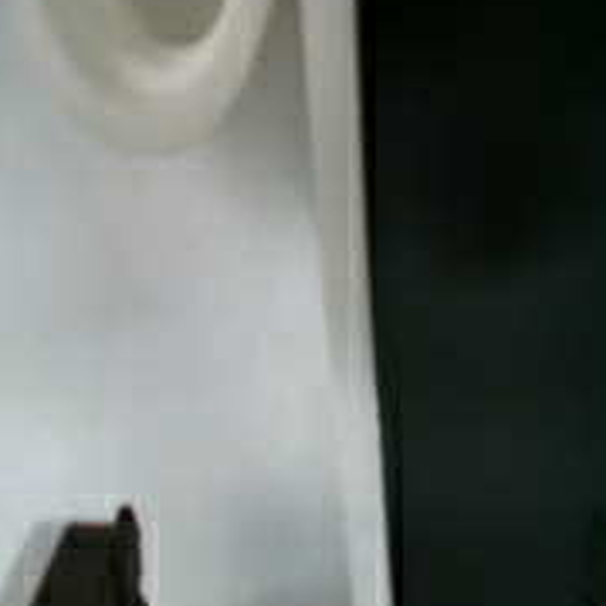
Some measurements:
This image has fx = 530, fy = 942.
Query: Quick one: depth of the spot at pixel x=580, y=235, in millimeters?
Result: about 99 mm
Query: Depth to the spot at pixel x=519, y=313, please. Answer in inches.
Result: about 4.1 in
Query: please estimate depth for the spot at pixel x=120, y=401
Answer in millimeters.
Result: about 109 mm
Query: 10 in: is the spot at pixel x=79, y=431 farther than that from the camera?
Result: no
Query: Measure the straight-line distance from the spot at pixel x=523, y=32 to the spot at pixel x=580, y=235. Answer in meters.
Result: about 0.026 m
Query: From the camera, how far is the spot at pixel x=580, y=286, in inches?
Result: about 4.0 in
